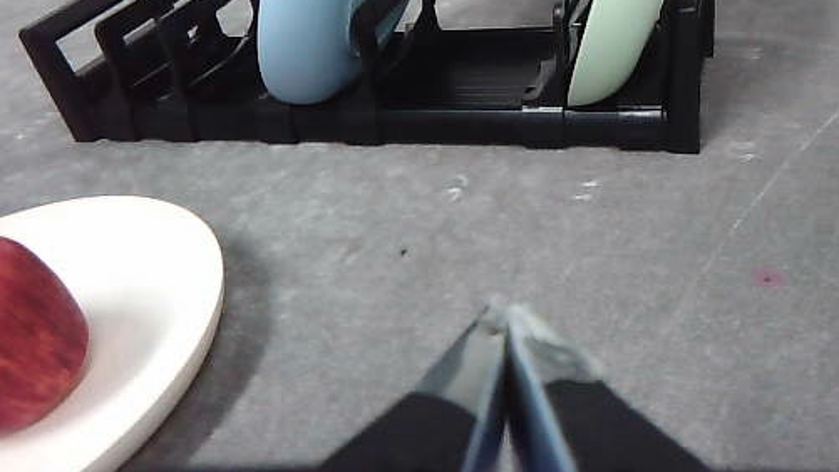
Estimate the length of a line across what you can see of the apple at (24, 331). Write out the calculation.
Actual size ~ 6.7 cm
Opposite edges: (24, 246), (24, 425)
Size in pixels = 425 - 246 = 179 px
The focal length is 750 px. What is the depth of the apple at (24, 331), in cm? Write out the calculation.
Distance = focal length * actual size / size in pixels = 750 * 6.7 / 179 = 28.1 cm
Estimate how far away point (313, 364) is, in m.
0.302
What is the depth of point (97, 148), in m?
0.487
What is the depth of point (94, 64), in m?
0.497
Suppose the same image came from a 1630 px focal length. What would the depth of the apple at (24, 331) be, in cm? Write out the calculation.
Distance = focal length * actual size / size in pixels = 1630 * 6.7 / 179 = 61.0 cm
